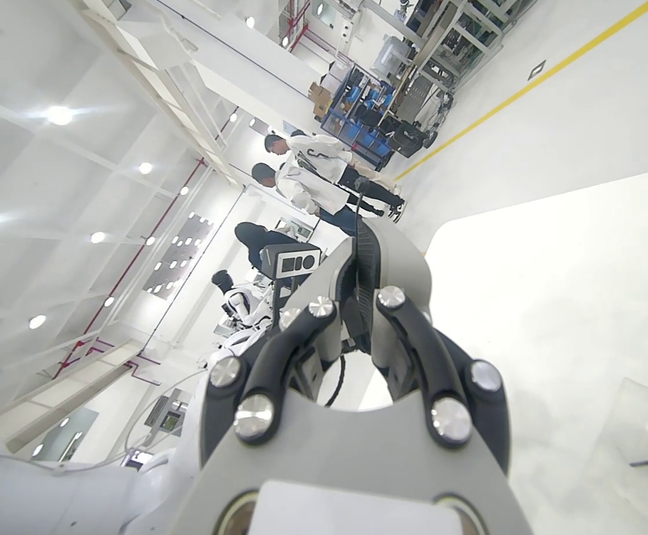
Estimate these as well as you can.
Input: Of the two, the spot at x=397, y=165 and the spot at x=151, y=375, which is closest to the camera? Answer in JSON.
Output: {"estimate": "spot at x=397, y=165"}
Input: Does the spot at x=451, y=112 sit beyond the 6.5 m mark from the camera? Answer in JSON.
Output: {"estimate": false}
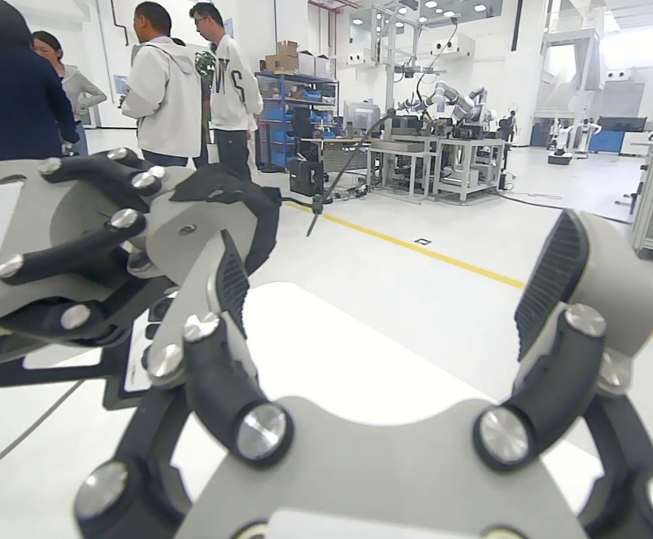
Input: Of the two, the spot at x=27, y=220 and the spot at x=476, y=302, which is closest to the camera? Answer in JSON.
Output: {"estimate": "spot at x=27, y=220"}
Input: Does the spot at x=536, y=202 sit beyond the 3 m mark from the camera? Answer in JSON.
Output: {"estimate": true}
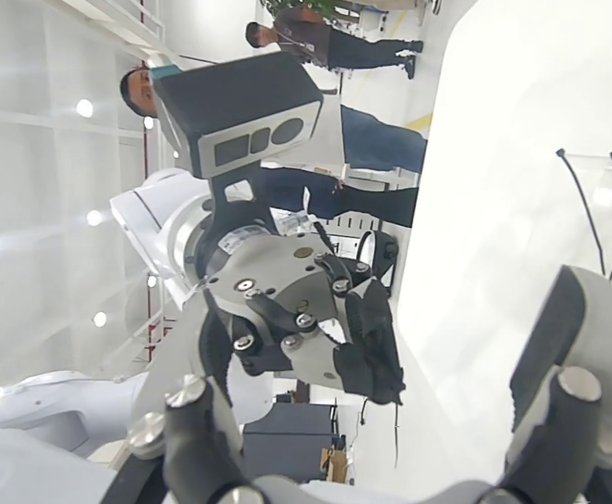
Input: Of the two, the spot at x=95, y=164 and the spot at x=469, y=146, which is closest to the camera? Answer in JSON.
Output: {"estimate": "spot at x=469, y=146"}
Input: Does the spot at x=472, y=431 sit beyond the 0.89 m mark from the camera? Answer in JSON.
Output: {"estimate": false}
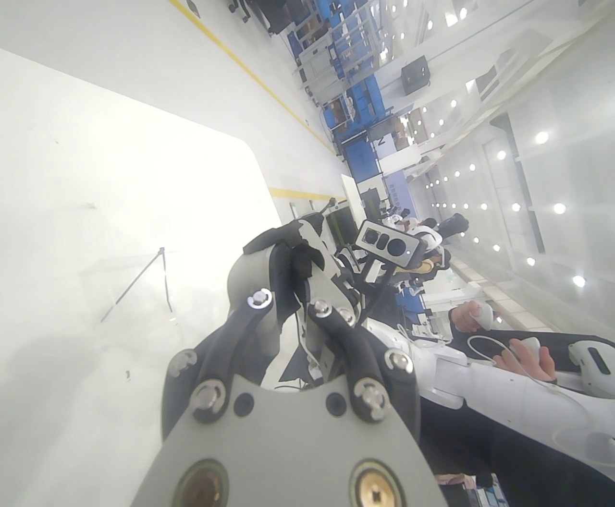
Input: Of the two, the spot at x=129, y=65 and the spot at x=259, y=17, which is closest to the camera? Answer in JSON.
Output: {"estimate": "spot at x=129, y=65"}
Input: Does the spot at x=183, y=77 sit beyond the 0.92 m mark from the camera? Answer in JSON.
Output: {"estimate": true}
